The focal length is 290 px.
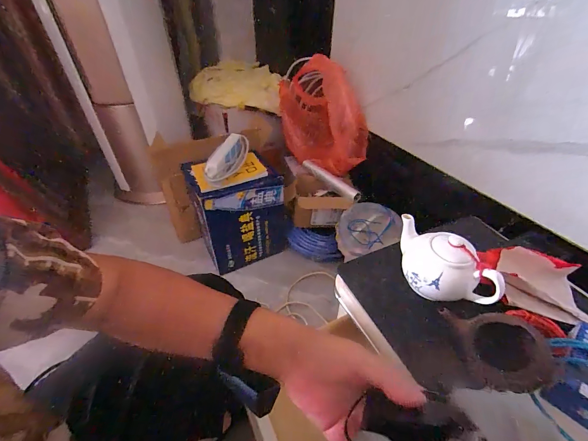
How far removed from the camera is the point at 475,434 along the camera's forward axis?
16.9cm

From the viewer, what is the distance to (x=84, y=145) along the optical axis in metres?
1.209

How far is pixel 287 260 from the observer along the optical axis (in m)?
1.020

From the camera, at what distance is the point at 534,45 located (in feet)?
1.945

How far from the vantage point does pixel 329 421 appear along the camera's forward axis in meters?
0.242

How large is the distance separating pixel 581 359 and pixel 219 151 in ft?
2.690

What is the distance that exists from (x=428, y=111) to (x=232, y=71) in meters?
0.939

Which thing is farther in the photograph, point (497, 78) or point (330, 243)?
point (330, 243)

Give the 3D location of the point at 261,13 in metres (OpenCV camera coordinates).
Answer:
(-0.145, -0.934, 1.306)

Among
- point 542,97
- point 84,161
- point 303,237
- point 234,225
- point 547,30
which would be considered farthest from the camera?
point 84,161

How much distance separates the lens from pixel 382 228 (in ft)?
2.732

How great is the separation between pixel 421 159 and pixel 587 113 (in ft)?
1.128

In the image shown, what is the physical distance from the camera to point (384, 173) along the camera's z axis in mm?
891

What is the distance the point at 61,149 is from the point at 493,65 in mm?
1510

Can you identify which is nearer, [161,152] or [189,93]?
[161,152]

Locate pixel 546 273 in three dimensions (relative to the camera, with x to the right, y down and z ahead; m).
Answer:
(0.422, 0.088, 0.485)

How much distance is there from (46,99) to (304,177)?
1.029 metres

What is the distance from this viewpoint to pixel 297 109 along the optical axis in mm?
1113

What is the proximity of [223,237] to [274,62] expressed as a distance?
115.7 cm

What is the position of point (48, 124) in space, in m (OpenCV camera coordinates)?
(-0.960, -0.374, 1.132)

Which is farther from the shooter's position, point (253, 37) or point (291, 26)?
point (253, 37)

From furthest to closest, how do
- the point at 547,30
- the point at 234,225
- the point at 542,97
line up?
the point at 234,225
the point at 542,97
the point at 547,30

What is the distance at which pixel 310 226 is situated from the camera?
1012mm
